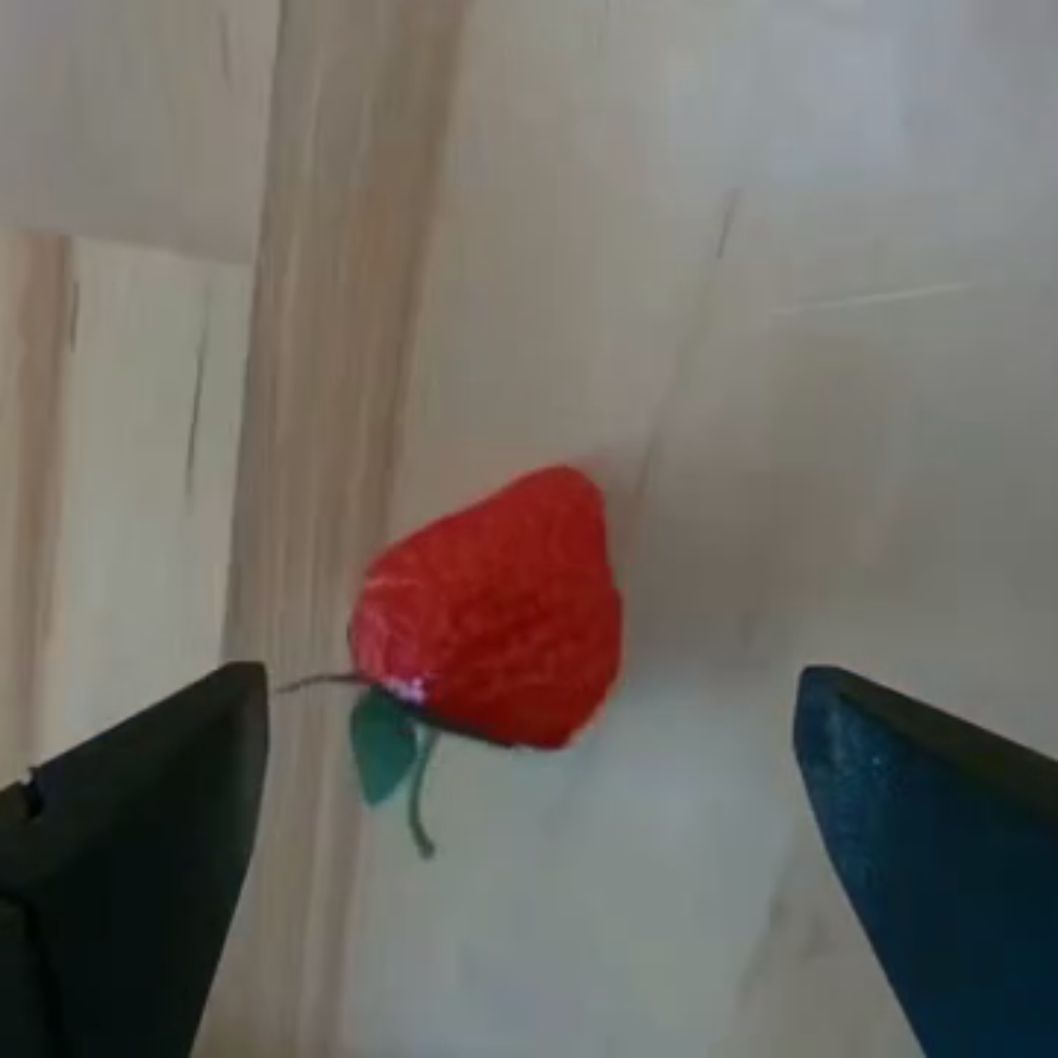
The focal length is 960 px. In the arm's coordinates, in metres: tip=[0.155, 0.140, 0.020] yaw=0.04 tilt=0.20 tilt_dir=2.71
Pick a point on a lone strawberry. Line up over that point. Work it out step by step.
Lone strawberry: pixel (498, 615)
Going straight down, the gripper lands at: (536, 703)
Error right in the image ≈ -0.005 m
Error up in the image ≈ 0.010 m
Image right, in the arm's axes = (cos(yaw), sin(yaw)) = (cos(0.04), sin(0.04)) = (0.999, 0.040)
Image up, in the arm's axes = (-sin(yaw), cos(yaw)) = (-0.040, 0.999)
Move = error right × image right + error up × image up = -0.005 × (0.999, 0.040) + 0.010 × (-0.040, 0.999) = (-0.005, 0.010) m
New position = tip + move = (0.155, 0.140) + (-0.005, 0.010) = (0.150, 0.150) m
Length of the move = √((-0.005)² + 0.010²) = 0.011 m
Already lined up (within 0.02 m)? 0.011 < 0.02, so yes
